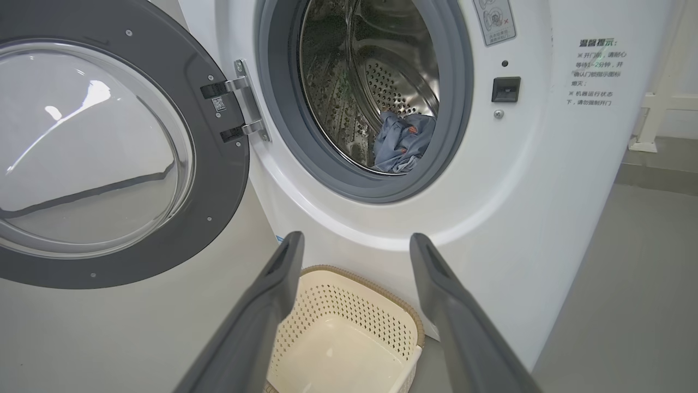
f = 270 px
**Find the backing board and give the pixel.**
not in this picture

